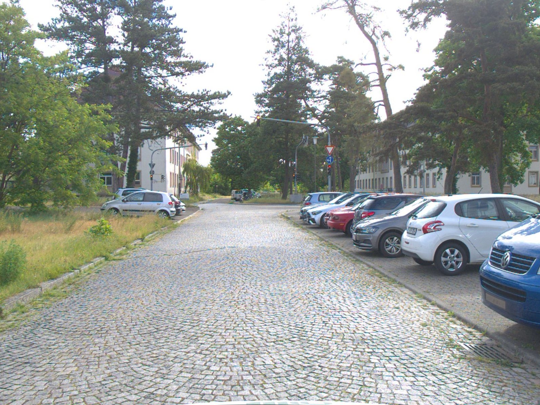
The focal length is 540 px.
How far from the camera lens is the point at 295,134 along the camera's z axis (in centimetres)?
6706

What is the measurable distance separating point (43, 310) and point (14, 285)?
3.53 ft

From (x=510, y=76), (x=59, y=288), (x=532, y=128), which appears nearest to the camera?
(x=59, y=288)

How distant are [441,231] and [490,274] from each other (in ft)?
14.5

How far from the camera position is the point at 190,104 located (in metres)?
48.5

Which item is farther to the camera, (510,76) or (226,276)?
(510,76)

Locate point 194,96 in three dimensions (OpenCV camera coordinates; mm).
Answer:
(-6809, -9044, 48767)

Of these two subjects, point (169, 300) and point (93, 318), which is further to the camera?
point (169, 300)

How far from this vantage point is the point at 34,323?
21.8 ft

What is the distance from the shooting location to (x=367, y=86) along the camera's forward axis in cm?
4506

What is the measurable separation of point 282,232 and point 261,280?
38.7ft

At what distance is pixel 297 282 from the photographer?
9.21m

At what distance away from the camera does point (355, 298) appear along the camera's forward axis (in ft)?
26.0

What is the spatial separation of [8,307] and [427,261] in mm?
8390

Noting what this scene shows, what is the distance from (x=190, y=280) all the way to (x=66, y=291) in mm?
2005

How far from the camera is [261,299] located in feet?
25.4

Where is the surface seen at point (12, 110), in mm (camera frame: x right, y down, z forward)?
(-11318, -3868, 23709)

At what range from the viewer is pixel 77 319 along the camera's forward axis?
22.0 ft

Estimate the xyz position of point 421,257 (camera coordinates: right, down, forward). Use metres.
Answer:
(2.97, 1.02, 10.76)

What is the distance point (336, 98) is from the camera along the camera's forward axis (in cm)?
6558

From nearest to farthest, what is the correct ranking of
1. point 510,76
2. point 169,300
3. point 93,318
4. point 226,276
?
point 93,318, point 169,300, point 226,276, point 510,76

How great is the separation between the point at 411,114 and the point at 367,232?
18239mm
